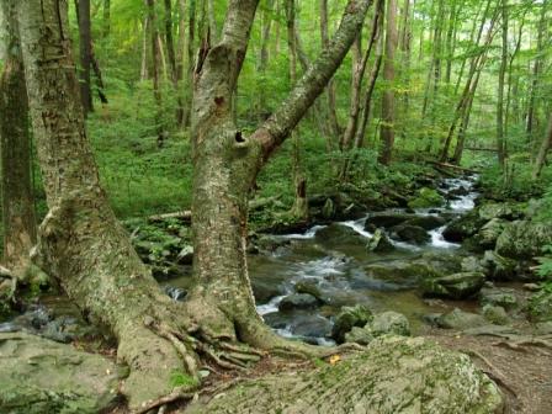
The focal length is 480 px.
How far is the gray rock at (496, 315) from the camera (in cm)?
668.8
